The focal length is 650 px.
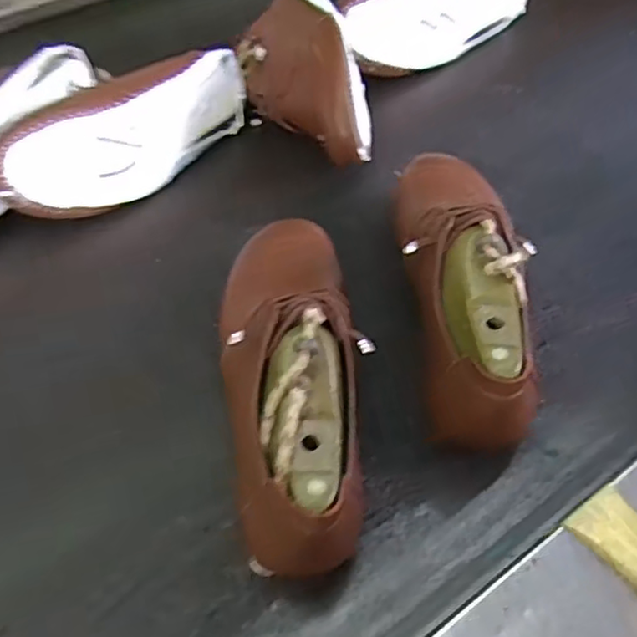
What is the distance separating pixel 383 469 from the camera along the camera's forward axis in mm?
392

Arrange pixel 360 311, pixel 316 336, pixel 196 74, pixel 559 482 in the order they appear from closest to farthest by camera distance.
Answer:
1. pixel 316 336
2. pixel 559 482
3. pixel 360 311
4. pixel 196 74

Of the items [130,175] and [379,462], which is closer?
[379,462]

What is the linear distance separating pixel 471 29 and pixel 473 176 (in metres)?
0.239

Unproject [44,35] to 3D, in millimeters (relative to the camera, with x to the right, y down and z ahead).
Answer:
(-289, -298, 683)

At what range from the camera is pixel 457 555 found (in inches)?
13.85

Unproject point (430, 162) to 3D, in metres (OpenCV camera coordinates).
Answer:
(0.086, -0.120, 0.511)

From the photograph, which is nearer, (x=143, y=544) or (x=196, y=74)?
(x=143, y=544)

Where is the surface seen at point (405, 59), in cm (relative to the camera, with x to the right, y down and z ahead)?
(8.1, -24.4, 63.0)

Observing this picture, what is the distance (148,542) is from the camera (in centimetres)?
35.9

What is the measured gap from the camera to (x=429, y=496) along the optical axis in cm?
37.9

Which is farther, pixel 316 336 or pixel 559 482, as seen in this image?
pixel 559 482

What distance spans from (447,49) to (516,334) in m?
0.397

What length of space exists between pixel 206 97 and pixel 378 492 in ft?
1.189

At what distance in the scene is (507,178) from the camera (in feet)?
1.880

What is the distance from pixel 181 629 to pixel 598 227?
43.1 centimetres

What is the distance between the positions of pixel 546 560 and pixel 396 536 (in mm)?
82

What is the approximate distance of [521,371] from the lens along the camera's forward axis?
34.9 cm

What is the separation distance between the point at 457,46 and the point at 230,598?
0.559 meters

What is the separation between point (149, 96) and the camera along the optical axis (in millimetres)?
511

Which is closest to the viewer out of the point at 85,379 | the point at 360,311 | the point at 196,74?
the point at 85,379

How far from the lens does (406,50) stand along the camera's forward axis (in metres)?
0.627

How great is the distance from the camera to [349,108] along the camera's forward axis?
0.507 metres
